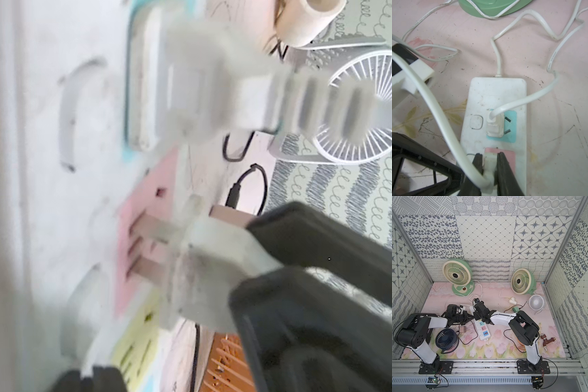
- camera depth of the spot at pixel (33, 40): 2 inches
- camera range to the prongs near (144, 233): 4 inches
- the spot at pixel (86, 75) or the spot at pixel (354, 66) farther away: The spot at pixel (354, 66)
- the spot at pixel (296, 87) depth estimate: 3 inches
